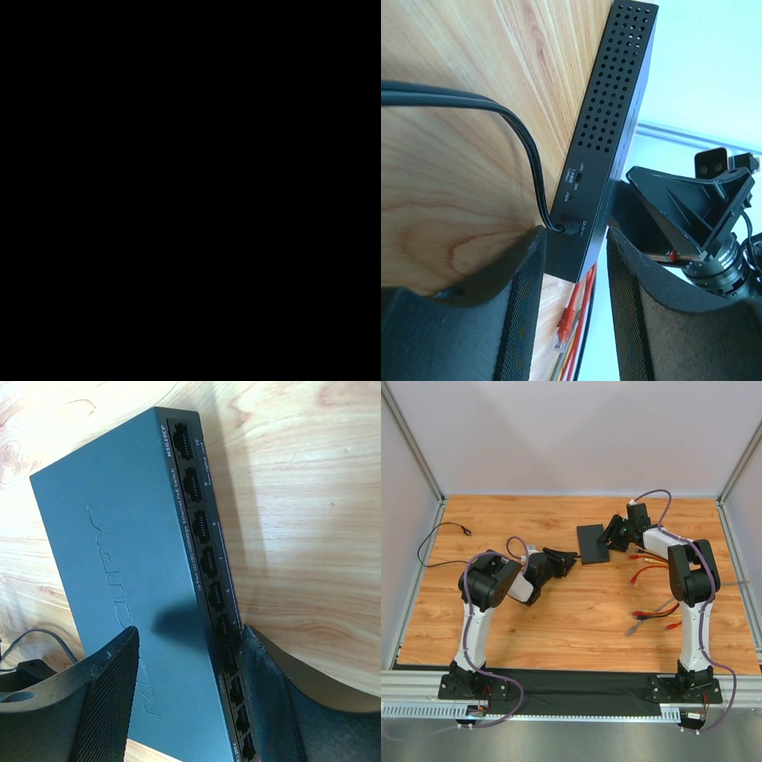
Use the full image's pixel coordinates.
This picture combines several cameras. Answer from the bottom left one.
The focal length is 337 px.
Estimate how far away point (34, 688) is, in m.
0.078
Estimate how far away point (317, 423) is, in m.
0.107
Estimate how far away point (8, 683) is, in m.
0.286
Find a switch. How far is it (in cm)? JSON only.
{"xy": [127, 581], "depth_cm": 15.1}
